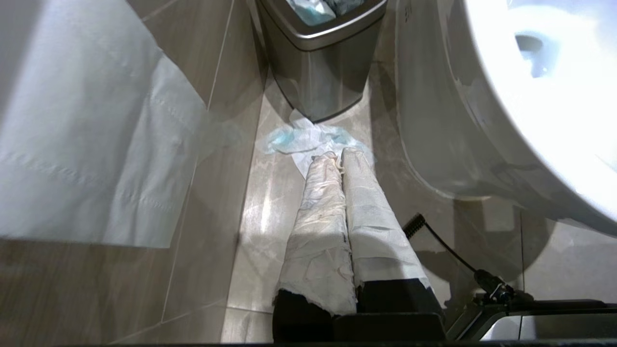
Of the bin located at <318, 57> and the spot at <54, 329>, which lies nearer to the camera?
The spot at <54, 329>

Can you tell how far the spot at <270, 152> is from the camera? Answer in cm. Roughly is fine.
75 centimetres

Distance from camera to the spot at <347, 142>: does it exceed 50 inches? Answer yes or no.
No

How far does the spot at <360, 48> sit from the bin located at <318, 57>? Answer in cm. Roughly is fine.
8 centimetres

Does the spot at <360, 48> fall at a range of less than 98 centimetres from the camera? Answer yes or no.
Yes

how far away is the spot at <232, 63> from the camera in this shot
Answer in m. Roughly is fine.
0.55 metres

